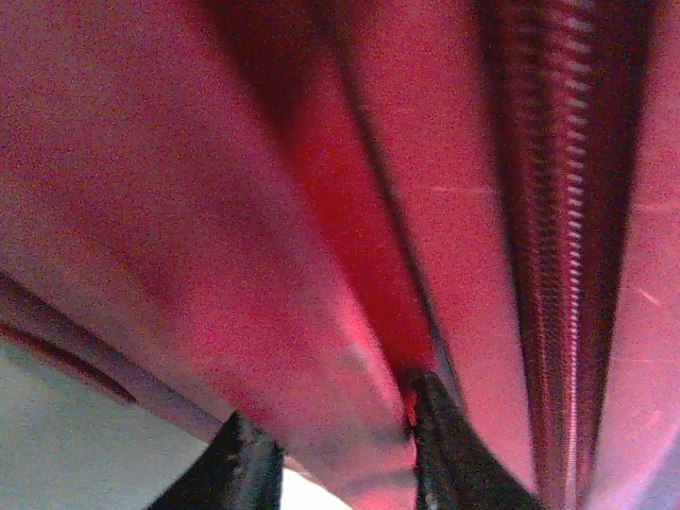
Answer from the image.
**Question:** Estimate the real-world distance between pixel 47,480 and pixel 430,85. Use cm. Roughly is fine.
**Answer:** The vector from pixel 47,480 to pixel 430,85 has a length of 14cm.

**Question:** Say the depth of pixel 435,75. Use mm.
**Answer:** Pixel 435,75 sits 66mm from the camera.

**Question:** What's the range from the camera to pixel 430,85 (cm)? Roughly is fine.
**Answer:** Pixel 430,85 is at a depth of 7cm.

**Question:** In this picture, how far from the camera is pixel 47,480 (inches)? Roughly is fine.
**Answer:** Pixel 47,480 appears at a camera distance of 5in.

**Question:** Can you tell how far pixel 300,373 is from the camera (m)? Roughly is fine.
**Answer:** Pixel 300,373 is at a depth of 0.07m.

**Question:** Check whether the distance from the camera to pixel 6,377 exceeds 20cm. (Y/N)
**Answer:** N

